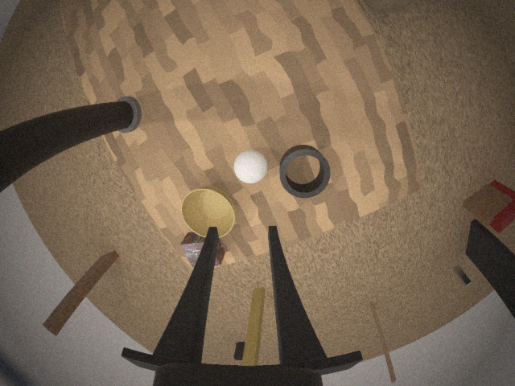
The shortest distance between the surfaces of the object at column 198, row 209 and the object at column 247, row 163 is 1.9 inches.
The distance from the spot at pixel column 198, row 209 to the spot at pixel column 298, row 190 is 9.6 inches.
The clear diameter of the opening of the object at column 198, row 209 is 4.7 inches.
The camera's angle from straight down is 24 deg.
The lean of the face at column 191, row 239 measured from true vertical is 1 deg.
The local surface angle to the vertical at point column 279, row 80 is 90 deg.
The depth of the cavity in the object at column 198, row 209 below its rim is 2.0 inches.
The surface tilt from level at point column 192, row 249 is 0 deg.
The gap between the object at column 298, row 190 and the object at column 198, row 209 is 4.4 inches.
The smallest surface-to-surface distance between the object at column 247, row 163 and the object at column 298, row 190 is 1.0 inches.
